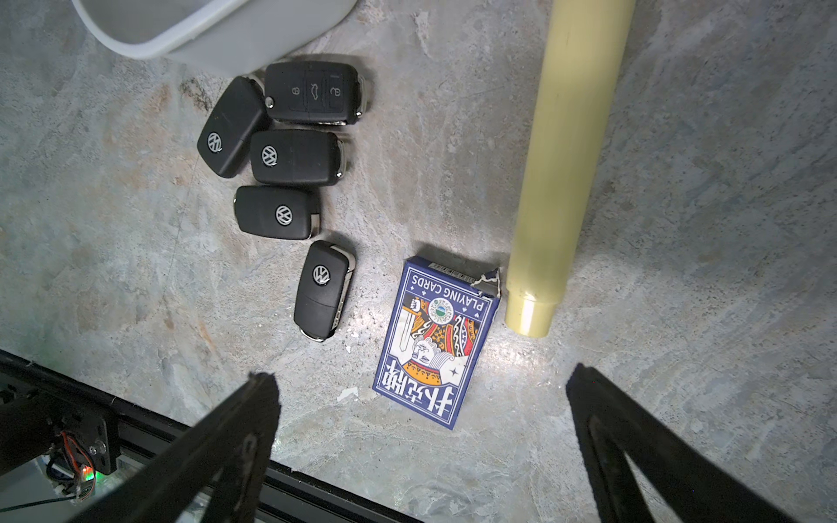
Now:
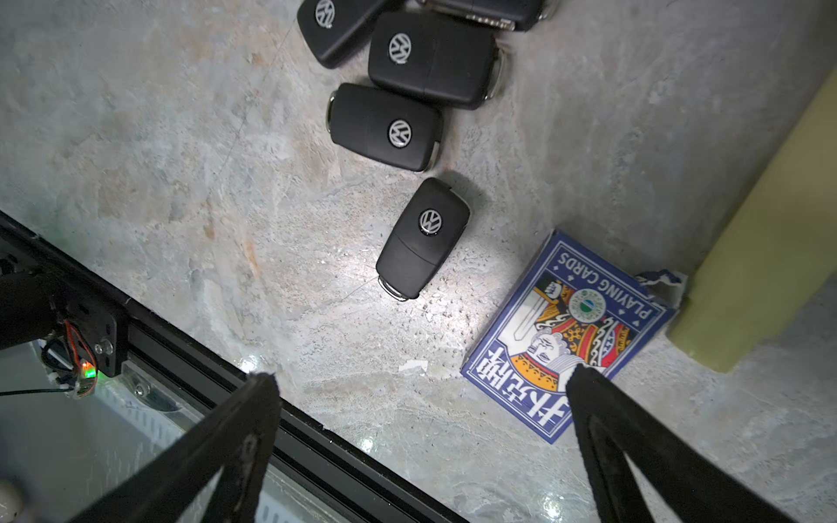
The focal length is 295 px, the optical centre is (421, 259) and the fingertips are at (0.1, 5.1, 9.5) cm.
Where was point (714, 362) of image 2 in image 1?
[536, 331]
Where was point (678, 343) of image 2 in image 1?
[509, 324]
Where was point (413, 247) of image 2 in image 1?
[314, 297]
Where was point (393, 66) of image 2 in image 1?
[268, 169]
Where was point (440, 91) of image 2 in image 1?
[303, 179]
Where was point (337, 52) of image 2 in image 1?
[229, 167]
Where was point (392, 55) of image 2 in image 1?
[265, 161]
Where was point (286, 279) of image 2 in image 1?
[235, 347]
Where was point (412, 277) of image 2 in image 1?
[320, 321]
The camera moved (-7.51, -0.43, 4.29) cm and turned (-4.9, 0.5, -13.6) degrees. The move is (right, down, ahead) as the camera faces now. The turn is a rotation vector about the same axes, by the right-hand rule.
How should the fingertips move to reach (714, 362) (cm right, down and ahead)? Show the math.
Same point in image 1: (536, 331)
Lens distortion: small
Without the rotation = (536, 331) rotated by (4.9, -0.5, 13.6) degrees = (514, 329)
Shift in x = 514 - 714 = -200 px
Pixels from centre = 514 - 421 = 93 px
Depth = (focal length * move right - pixels from centre * move ahead) / shift = (295 * (-7.51) - 93 * 4.29) / (-200) = (-2215.45 - 398.97) / (-200) = -2614.42 / (-200) = 13.1 cm
Right of the camera ~ 13.1 cm
Down from the camera ~ 4.3 cm
From the fingertips = (right, down, depth) - fingertips = (13.1, 4.3, 13.1) - (0.1, 5.1, 9.5) = (13.0, -0.8, 3.6) cm
Would the fingertips close on that exact spot? no
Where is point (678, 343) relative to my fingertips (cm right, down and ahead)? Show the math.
Same point in image 1: (509, 324)
Lens distortion: small
Without the rotation = (509, 324) rotated by (4.9, -0.5, 13.6) degrees = (490, 316)
Shift in x = 490 - 678 = -188 px
Pixels from centre = 490 - 421 = 69 px
Depth = (focal length * move right - pixels from centre * move ahead) / shift = (295 * (-7.51) - 69 * 4.29) / (-188) = (-2215.45 - 296.01) / (-188) = -2511.46 / (-188) = 13.4 cm
Right of the camera ~ 11.7 cm
Down from the camera ~ 3.6 cm
From the fingertips = (right, down, depth) - fingertips = (11.7, 3.6, 13.4) - (0.1, 5.1, 9.5) = (11.6, -1.5, 3.9) cm
Would the fingertips close on that exact spot? no
